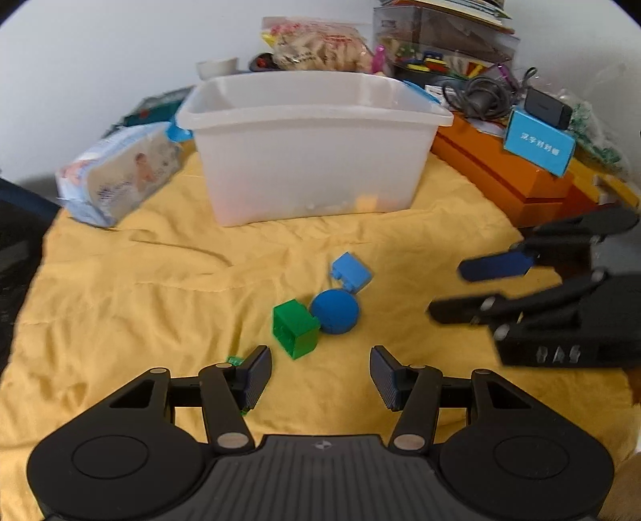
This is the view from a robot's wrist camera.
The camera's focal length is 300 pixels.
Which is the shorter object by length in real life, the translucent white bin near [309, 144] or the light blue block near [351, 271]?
the light blue block
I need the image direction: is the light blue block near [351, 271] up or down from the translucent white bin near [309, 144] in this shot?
down
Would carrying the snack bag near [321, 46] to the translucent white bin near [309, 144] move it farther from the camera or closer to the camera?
closer
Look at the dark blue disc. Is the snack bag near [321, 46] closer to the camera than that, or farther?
farther
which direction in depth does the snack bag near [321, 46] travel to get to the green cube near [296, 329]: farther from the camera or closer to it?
closer
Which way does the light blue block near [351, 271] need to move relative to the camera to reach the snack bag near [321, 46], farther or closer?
farther
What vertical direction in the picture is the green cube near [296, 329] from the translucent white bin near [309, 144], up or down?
down
